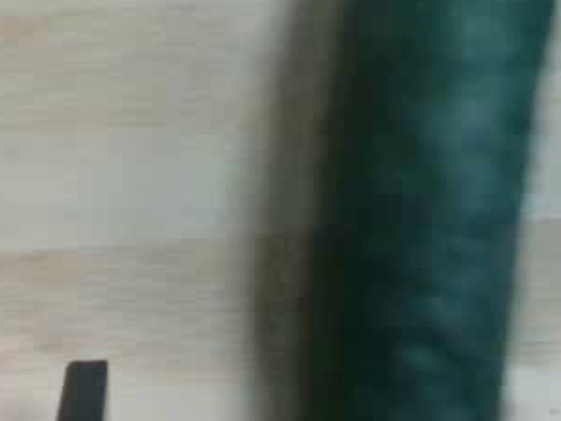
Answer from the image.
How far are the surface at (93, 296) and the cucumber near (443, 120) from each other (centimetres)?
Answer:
around 7.7 centimetres
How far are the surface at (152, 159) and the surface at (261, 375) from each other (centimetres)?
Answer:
around 4.8 centimetres
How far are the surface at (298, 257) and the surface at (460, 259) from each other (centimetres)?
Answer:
around 4.1 centimetres
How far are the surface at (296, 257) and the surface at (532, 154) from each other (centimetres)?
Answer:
around 5.1 centimetres
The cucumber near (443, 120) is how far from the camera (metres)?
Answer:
around 0.192 metres
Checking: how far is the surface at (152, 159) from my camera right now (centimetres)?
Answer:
around 22.1 centimetres
